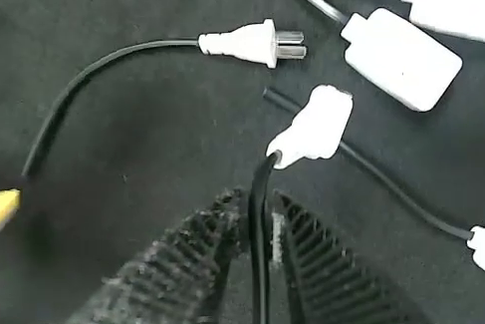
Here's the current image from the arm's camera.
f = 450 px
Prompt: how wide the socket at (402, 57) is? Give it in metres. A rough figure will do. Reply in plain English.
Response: A gripper closing on the socket at (402, 57) needs an opening of about 0.03 metres.

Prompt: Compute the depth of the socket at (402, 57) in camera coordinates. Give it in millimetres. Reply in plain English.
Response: The range from the camera to the socket at (402, 57) is 219 millimetres.

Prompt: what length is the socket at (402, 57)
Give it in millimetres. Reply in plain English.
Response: End to end, the socket at (402, 57) spans about 56 millimetres.

